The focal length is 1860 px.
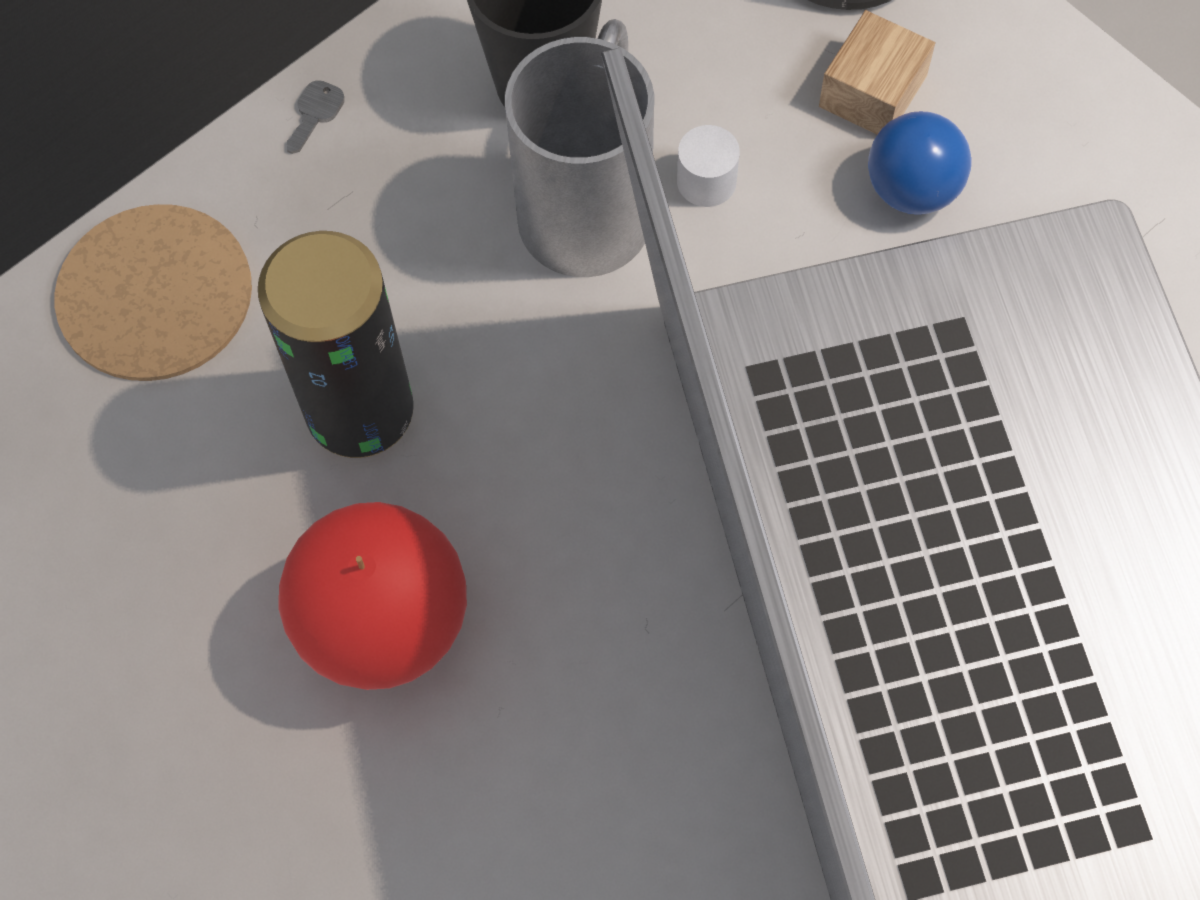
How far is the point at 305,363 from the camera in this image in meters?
0.801

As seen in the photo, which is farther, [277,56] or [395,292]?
[277,56]

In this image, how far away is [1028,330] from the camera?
90.7cm

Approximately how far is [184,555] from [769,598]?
357mm

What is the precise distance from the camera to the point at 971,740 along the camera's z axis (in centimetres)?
82.6

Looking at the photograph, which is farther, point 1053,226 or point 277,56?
point 277,56

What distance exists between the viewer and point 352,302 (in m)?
0.780

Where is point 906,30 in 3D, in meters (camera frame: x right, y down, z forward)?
(0.158, -0.216, 0.954)

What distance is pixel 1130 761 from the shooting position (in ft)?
2.698

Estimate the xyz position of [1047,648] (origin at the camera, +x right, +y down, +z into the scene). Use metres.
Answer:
(0.203, 0.090, 0.843)

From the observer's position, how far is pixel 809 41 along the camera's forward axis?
3.246ft

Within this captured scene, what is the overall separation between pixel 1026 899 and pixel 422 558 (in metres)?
0.299

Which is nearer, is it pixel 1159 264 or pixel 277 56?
pixel 1159 264

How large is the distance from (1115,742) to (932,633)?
0.093 metres

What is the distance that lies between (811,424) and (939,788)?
0.183 metres

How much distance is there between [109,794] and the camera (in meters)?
0.835

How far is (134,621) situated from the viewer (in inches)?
34.12

